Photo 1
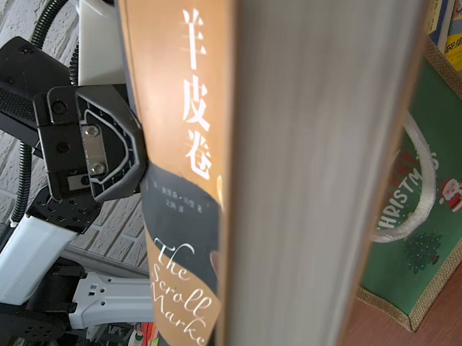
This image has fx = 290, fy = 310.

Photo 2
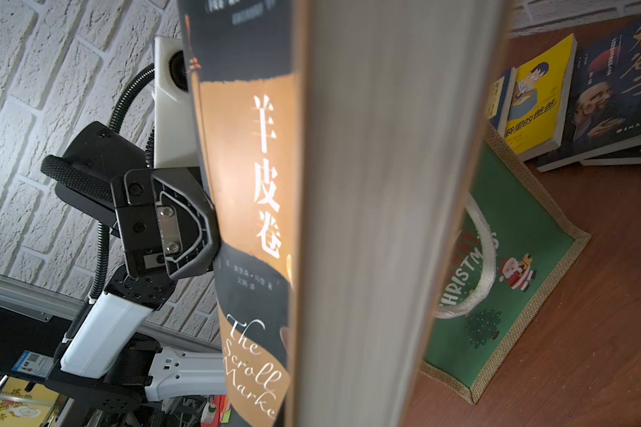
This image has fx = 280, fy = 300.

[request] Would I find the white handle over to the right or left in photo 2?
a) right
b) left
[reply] a
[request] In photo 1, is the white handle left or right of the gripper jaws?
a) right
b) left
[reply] a
